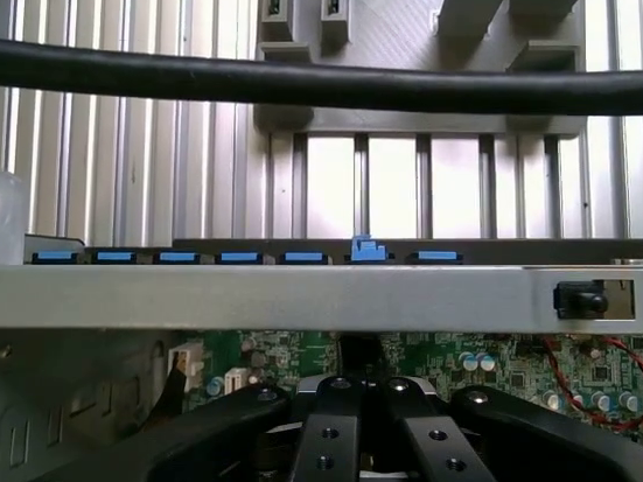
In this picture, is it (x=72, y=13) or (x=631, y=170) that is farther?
(x=72, y=13)

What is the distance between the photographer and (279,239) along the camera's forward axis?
0.917 ft

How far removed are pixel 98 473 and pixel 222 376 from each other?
197 mm

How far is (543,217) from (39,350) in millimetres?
271

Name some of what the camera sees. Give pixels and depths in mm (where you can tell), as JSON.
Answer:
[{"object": "thick black cable", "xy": [326, 83]}, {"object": "grey plastic parts holder", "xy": [405, 16], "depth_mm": 289}, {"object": "green motherboard", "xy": [512, 367], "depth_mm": 258}]

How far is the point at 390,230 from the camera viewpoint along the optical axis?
286 millimetres

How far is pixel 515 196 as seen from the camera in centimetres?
28.4

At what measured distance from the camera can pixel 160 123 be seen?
299 millimetres

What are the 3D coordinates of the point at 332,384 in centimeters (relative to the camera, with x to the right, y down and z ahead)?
(0.3, 3.8, 12.1)

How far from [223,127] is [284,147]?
0.042 m

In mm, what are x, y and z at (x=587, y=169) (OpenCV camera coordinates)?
(166, -44, 283)

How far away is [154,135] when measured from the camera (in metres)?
0.298

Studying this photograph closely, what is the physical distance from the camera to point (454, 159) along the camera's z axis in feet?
0.945

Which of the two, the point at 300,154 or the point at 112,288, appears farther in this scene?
the point at 300,154

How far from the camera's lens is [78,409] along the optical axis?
0.612 ft

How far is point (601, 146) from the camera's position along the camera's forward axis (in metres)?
0.283

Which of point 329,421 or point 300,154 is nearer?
point 329,421

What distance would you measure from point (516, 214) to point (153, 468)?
0.848 feet
